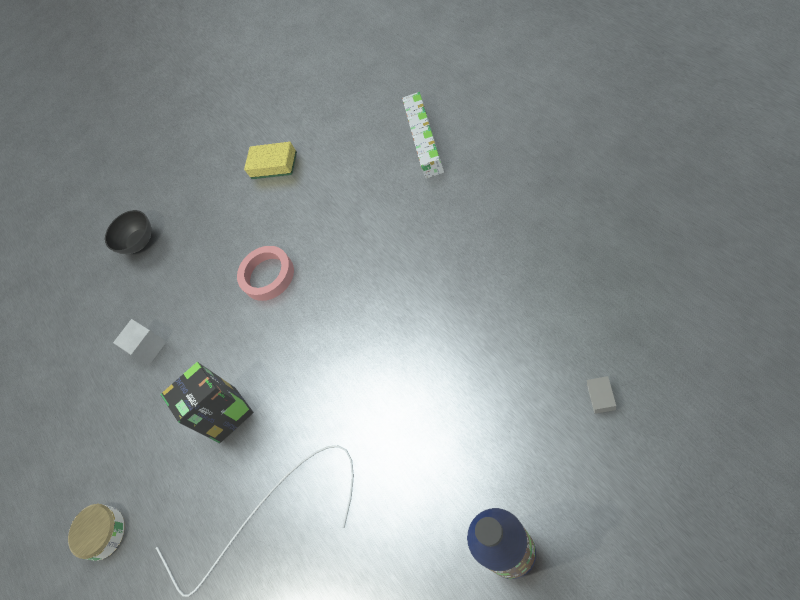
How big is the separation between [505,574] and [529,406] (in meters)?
0.25

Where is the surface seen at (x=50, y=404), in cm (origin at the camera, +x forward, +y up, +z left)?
(121.9, -19.9, 66.5)

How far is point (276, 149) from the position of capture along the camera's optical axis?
1317mm

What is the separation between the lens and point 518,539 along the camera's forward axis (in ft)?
2.44

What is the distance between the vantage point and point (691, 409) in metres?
0.90

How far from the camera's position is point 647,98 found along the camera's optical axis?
1.16 m

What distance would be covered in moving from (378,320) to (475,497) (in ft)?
1.12

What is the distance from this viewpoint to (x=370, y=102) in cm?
135.3

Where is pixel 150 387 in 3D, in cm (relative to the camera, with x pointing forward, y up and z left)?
(117.3, -16.0, 45.7)

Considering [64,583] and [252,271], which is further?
[252,271]

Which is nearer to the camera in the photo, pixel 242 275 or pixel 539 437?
pixel 539 437

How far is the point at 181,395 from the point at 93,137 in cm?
88.4

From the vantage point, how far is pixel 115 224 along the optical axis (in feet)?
4.42

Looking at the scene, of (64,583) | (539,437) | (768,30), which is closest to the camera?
(539,437)

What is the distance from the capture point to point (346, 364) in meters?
1.08

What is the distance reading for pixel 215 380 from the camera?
3.357 feet

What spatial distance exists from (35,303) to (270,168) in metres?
0.58
